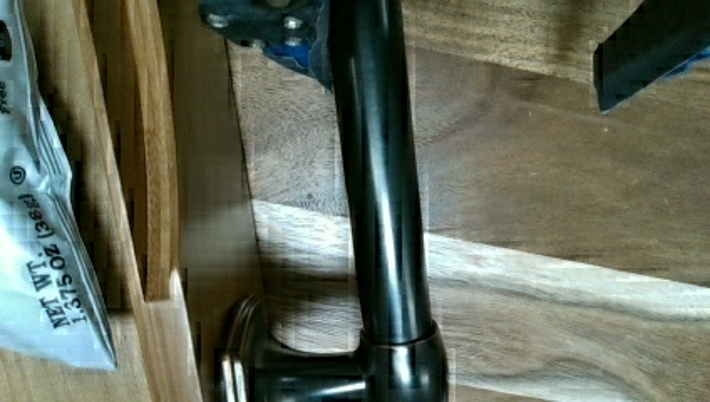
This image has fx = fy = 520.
### i need the depth for the spot at (444,319)
Report lengths in inches. Answer in a sentence.
From the lens, the spot at (444,319) is about 8.9 inches away.

### What's the depth of the spot at (541,96) in this frame, in inches? Answer in a sentence.
Relative to the camera, the spot at (541,96) sits at a depth of 8.4 inches.

### Estimate, in the real 3D scene, the distance from the spot at (498,186) to the spot at (478,364). Report lengths in inches. Reply in plain English.
Straight-line distance, the spot at (498,186) to the spot at (478,364): 3.1 inches.

### What distance separates the spot at (464,36) from the camera, in inches? Answer in a sentence.
Along the camera's viewing axis, the spot at (464,36) is 8.2 inches out.

### In this photo, does the spot at (598,218) lie less than 20 inches from the point the shot was taken from? (yes/no)
Yes.

### Report the depth value at the spot at (498,186). Report lengths in inches. Answer in a sentence.
The estimated depth of the spot at (498,186) from the camera is 8.6 inches.

### Estimate how far from the lens the spot at (595,124) is. Report lengths in inches. Answer in a sentence.
The distance from the camera to the spot at (595,124) is 8.5 inches.

